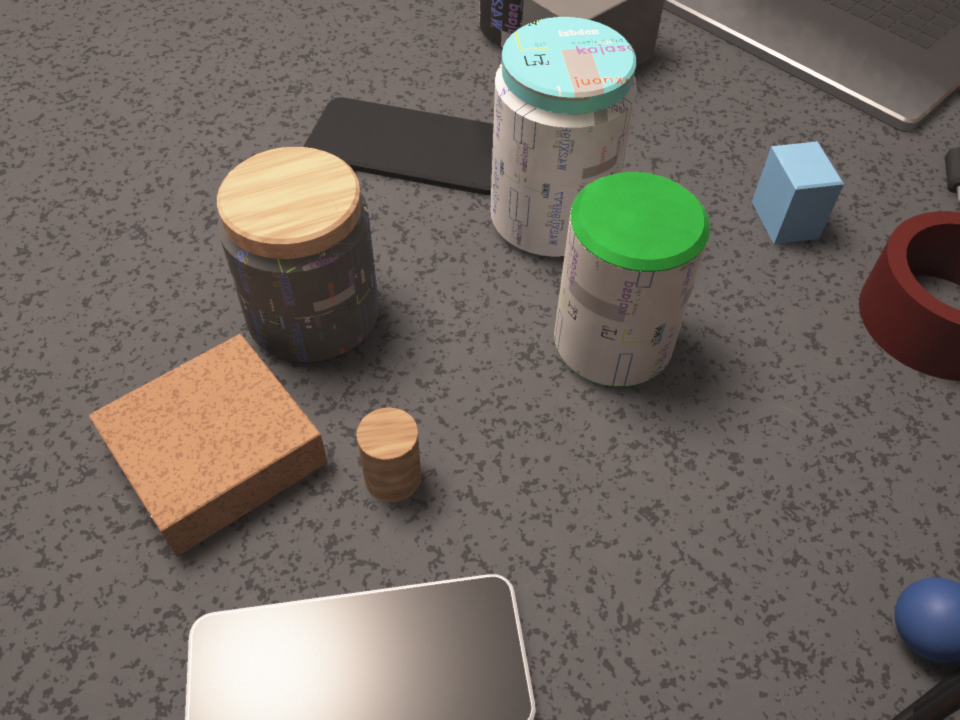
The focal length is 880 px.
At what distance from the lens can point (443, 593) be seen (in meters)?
0.443

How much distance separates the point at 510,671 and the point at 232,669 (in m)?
0.132

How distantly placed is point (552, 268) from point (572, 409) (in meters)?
0.113

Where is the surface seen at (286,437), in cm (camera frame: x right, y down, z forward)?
(-10.3, 4.1, 47.0)

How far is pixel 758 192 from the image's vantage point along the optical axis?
24.33 inches

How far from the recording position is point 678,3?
2.511 feet

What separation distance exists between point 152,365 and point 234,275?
0.089 metres

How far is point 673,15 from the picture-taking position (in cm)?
77.5

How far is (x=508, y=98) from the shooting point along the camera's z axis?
0.515 metres

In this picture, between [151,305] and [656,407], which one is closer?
[656,407]

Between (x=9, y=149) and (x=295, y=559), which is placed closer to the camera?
(x=295, y=559)

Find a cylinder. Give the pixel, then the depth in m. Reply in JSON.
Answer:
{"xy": [389, 454], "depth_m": 0.447}

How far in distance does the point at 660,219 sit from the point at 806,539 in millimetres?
189

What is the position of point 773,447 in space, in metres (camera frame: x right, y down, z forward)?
(0.169, 0.050, 0.508)

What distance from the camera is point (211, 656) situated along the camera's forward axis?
422 mm

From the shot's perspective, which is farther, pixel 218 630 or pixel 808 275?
pixel 808 275

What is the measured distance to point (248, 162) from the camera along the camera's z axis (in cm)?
49.1

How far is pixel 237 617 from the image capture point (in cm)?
43.4
